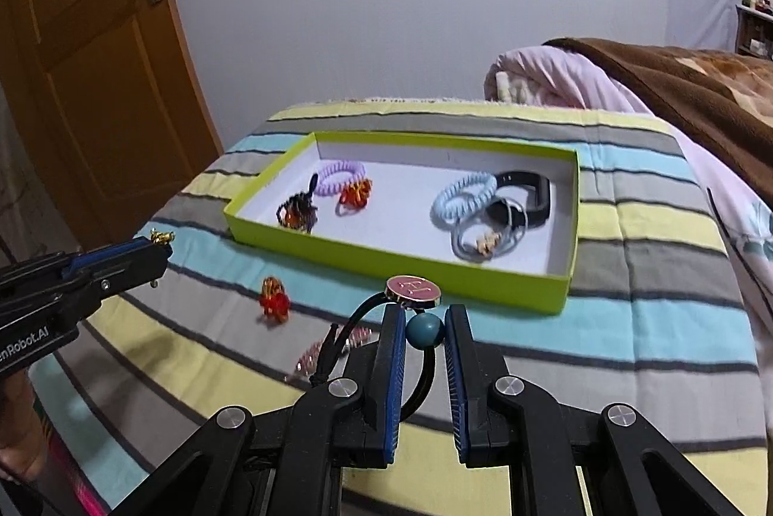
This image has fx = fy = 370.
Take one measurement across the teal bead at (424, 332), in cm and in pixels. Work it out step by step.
Physical span ≈ 1.2 cm
Opposite edges: (424, 312), (424, 349)
Apparent span = 349 − 312 = 37 px
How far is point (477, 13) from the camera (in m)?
1.222
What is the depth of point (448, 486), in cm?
14.3
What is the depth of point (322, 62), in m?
1.254
